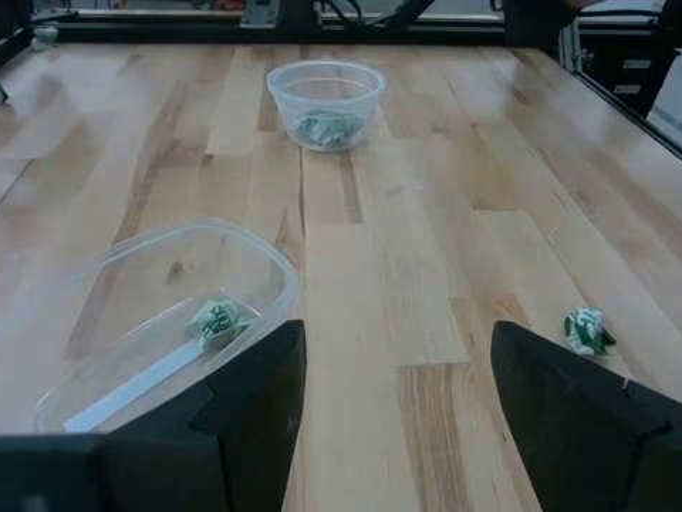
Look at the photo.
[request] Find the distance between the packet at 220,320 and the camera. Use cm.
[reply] 25.3 cm
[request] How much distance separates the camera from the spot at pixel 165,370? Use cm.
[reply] 24.0 cm
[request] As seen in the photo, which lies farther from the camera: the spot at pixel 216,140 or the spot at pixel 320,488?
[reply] the spot at pixel 216,140
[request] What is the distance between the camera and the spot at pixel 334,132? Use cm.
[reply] 40.7 cm
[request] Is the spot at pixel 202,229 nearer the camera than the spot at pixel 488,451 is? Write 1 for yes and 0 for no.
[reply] 0
